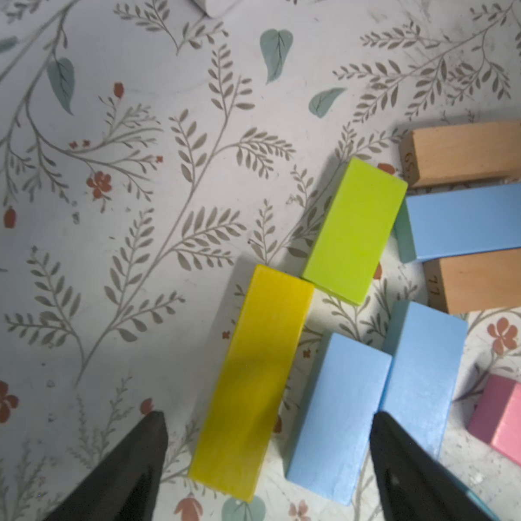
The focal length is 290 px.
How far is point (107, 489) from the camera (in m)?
0.064
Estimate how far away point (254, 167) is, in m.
0.155
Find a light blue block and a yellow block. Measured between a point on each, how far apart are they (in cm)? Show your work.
Light blue block: at (427, 335), depth ≈ 13.1 cm
Yellow block: at (236, 433), depth ≈ 12.5 cm
Offset across the image ≈ 9.3 cm
Depth offset = 13.1 − 12.5 = 0.6 cm
Straight-line distance = √(offset across the image² + depth offset²) = √(9.3² + 0.6²) = 9.3 cm
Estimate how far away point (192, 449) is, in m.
0.136
